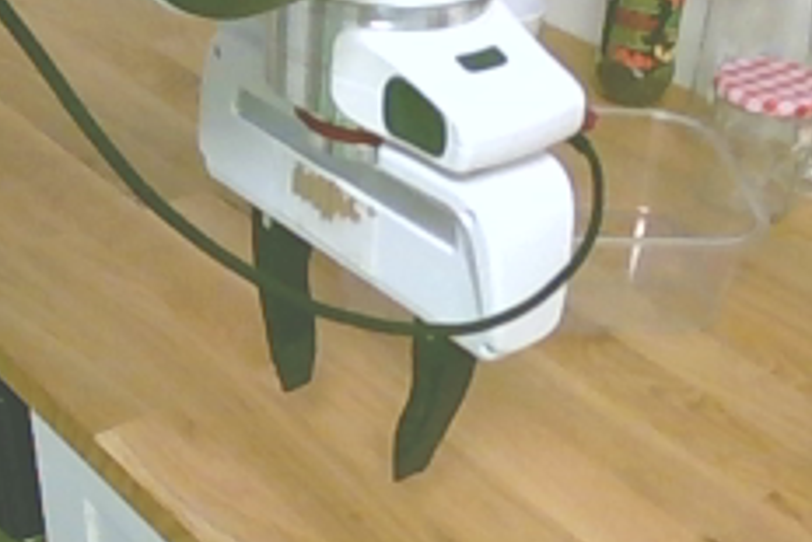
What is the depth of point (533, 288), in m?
0.522
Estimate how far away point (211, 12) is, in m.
0.423
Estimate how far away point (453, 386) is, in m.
0.592
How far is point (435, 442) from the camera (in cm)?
61.5
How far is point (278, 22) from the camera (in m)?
0.510
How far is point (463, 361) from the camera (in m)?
0.585
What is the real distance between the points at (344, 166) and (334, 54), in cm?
6.7
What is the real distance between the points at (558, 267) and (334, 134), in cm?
10.1
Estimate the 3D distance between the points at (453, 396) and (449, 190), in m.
0.122
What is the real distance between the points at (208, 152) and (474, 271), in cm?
17.3
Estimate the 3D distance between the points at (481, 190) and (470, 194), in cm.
0.4
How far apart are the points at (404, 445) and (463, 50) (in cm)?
18.3
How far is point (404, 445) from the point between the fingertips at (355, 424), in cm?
5.1
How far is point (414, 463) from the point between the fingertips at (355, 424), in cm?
5.1
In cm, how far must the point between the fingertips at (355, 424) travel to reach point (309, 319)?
5.5
